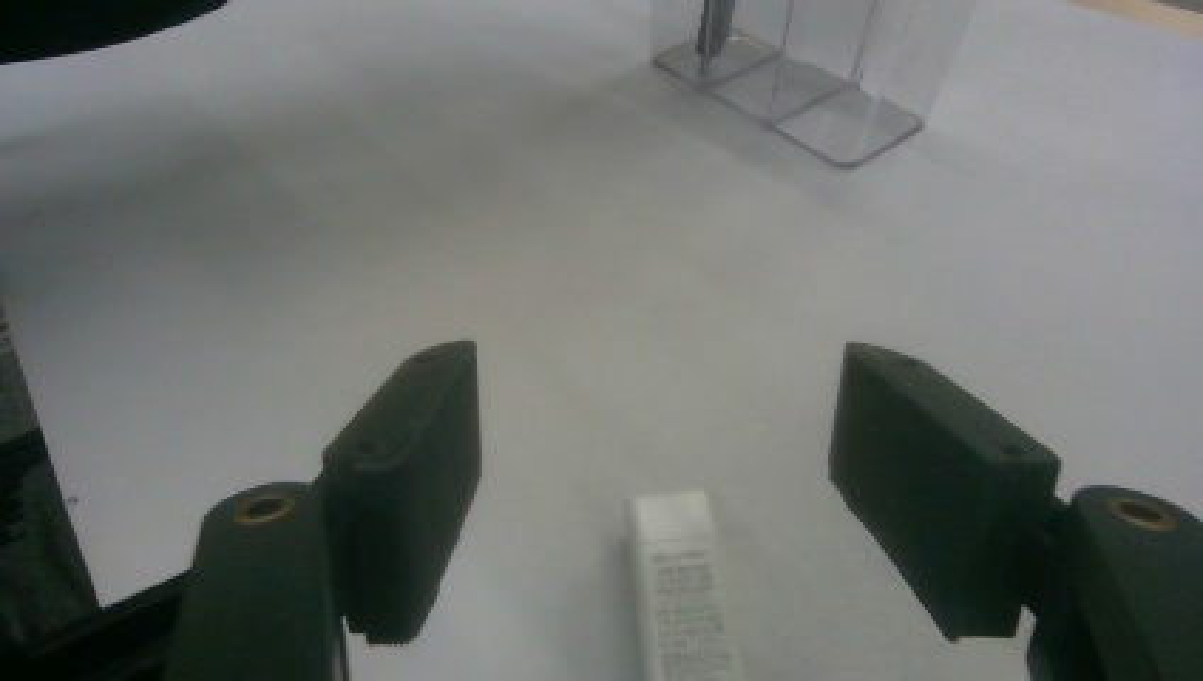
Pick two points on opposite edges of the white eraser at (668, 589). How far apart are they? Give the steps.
Physical span ≈ 1.7 cm
Edge pixels: (637, 593), (719, 584)
Span in pixels = √((719 − 637)² + (593 − 584)²) = 82 px
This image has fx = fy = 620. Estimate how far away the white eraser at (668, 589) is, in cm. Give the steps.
Distance from the camera = focal length × physical span / span in pixels = 620 × 1.7 / 82 = 12.9 cm
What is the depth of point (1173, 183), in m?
0.24
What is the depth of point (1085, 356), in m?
0.19
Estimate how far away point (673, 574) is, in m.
0.13
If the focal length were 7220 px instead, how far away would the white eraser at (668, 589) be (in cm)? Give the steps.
Distance from the camera = focal length × physical span / span in pixels = 7220 × 1.7 / 82 = 149.7 cm
